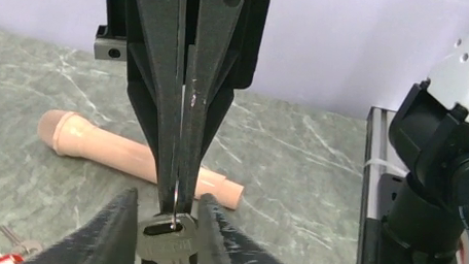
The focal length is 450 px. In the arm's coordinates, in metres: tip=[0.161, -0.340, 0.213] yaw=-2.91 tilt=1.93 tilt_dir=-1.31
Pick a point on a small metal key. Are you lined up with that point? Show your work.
Small metal key: at (166, 248)
Spot straight below the gripper: (164, 229)
Error right in the picture ≈ 0.001 m
Error up in the picture ≈ -0.003 m
Picture right, in the arm's axes = (cos(yaw), sin(yaw)) = (cos(-2.91), sin(-2.91)) = (-0.973, -0.230)
Picture up, in the arm's axes = (-sin(yaw), cos(yaw)) = (0.230, -0.973)
Move = error right × picture right + error up × picture up = 0.001 × (-0.973, -0.230) + (-0.003) × (0.230, -0.973) = (-0.002, 0.003) m
New position = tip + move = (0.161, -0.340) + (-0.002, 0.003) = (0.159, -0.337) m
Distance to move = √((-0.002)² + 0.003²) = 0.004 m
Lined up (within 0.02 m)? 0.004 < 0.02, so yes
